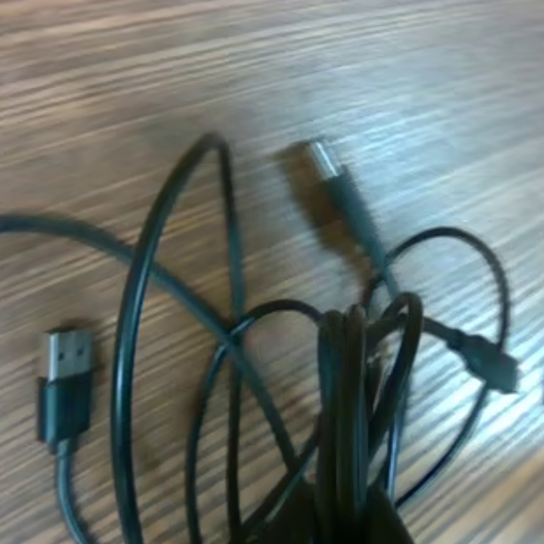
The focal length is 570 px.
* **the small plug @ <66, 384> max extent:** 1 in.
